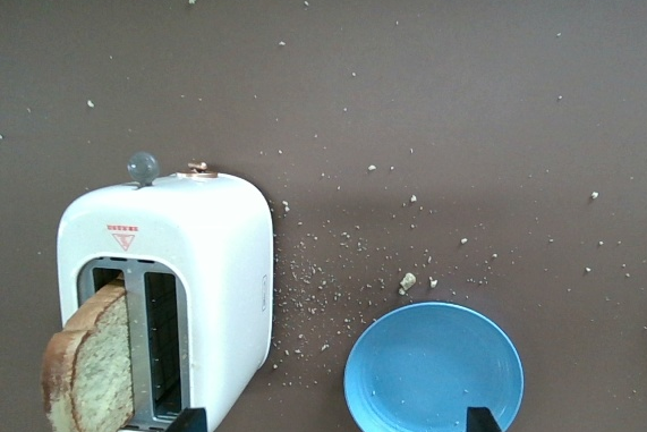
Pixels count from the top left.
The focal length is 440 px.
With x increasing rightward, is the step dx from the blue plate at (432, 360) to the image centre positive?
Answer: No
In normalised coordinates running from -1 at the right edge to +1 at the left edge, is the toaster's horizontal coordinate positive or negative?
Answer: Positive
